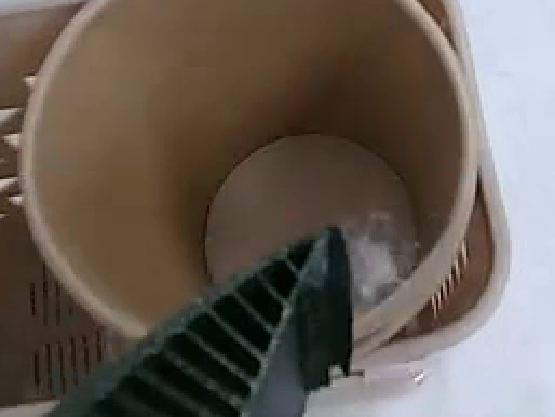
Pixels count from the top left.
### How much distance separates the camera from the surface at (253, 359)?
10.9 cm

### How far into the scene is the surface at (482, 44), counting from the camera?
35.3 cm

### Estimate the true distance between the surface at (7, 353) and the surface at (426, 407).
13.6 cm

